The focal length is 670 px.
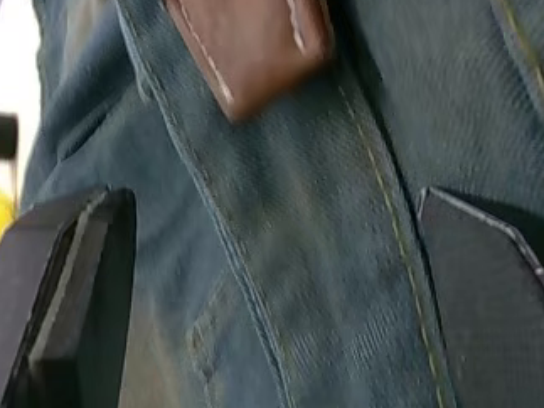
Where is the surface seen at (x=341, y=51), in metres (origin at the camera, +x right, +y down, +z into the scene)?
(0.012, -0.026, 0.112)

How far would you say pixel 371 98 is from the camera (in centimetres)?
11.0

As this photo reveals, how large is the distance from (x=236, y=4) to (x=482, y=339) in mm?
65

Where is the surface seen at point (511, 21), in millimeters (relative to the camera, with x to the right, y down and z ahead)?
(30, -23, 83)

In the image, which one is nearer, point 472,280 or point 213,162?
point 472,280

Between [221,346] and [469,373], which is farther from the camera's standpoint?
[221,346]

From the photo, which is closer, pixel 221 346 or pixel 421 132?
pixel 421 132

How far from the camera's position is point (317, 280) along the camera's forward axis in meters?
0.114

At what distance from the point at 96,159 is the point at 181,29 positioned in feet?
0.256

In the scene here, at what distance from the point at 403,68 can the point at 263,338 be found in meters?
0.059

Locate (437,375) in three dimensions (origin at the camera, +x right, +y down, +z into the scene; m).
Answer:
(0.024, 0.024, 0.097)

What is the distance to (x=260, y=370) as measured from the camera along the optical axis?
0.423ft

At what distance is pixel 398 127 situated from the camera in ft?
0.343

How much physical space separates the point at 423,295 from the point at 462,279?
17mm

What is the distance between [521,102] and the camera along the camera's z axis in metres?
0.085

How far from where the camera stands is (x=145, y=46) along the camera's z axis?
0.133m

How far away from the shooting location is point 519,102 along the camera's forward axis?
85mm

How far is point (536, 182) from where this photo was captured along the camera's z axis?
3.28 inches

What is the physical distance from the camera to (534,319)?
68 millimetres
